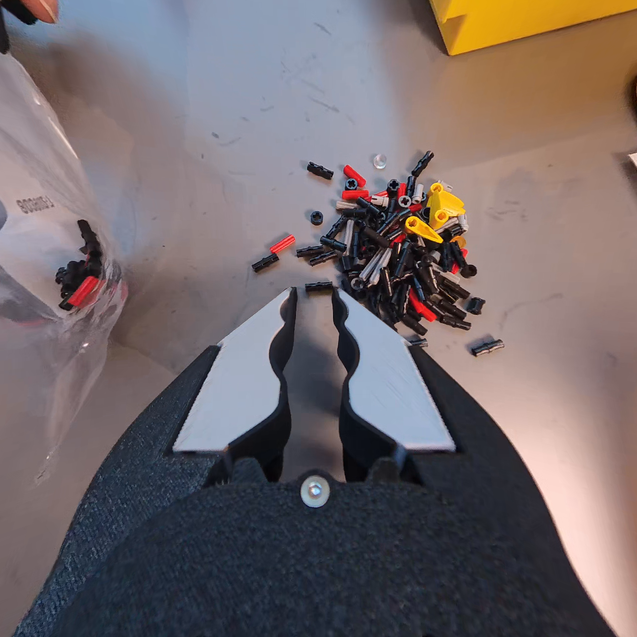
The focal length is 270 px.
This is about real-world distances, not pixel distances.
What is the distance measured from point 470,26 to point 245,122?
14.4cm

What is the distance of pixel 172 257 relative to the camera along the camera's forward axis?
162 mm

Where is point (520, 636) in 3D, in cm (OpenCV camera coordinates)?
(2.8, 4.4, 3.7)

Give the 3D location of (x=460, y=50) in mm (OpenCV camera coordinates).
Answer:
(91, -171, 170)

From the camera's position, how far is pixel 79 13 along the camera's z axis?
0.609 ft

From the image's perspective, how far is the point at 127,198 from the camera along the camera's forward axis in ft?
0.550

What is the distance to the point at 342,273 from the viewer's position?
0.159 metres

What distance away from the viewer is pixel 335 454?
5.76 inches

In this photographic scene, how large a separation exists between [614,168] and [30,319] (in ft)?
1.008

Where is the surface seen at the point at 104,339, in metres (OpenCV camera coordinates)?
(-0.122, 0.012, 0.152)

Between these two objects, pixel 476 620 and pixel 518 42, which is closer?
pixel 476 620

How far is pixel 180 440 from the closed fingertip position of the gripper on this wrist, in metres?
0.104

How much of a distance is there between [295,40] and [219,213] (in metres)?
0.130

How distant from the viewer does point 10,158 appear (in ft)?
0.274

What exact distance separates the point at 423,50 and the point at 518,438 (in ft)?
0.809

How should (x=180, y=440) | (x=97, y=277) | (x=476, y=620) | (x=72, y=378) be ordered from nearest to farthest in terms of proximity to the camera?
(x=476, y=620), (x=180, y=440), (x=97, y=277), (x=72, y=378)

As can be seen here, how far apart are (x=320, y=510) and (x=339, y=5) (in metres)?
0.283

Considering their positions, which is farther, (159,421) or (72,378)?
(72,378)

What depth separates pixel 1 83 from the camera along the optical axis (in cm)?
8.0

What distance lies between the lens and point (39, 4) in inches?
4.18

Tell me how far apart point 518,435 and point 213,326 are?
0.180 metres

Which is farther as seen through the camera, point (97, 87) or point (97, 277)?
point (97, 87)

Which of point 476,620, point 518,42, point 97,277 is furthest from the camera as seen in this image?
point 518,42

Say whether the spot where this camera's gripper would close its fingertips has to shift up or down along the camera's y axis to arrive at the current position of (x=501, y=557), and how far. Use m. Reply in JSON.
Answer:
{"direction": "down", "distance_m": 0.053}

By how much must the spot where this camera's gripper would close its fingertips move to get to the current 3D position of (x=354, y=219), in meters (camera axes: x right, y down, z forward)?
(0.021, -0.045, 0.008)

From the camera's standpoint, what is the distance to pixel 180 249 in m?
0.163

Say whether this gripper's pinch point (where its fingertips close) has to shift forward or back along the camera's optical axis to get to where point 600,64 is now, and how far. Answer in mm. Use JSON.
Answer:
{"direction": "forward", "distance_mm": 19}
